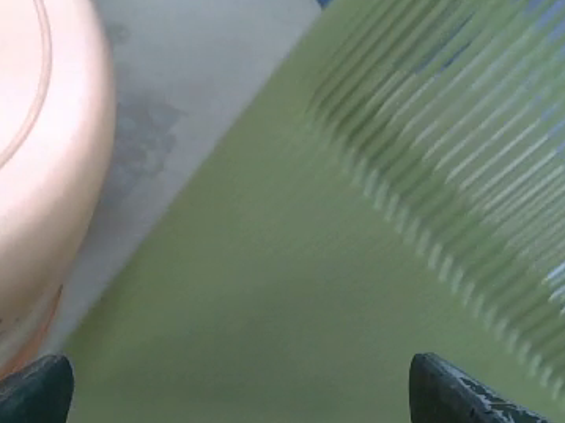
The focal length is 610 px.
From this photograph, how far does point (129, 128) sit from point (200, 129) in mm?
63

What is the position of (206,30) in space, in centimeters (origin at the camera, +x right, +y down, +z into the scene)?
(-7.0, -16.7, 58.3)

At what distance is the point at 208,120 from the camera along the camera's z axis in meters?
0.546

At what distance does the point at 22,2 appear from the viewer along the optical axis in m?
0.218

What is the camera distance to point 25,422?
0.115 meters

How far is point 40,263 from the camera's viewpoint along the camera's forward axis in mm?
204

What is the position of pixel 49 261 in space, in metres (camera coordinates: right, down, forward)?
(-0.081, 0.017, 0.209)

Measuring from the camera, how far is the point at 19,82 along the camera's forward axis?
20.6cm

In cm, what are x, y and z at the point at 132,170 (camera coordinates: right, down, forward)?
(-12.0, -3.2, 49.3)

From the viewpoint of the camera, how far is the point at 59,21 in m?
0.223

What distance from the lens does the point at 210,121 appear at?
1.794 ft

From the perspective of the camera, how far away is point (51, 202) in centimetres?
20.2

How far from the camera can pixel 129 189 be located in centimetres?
48.5

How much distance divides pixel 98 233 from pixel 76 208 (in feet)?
0.854
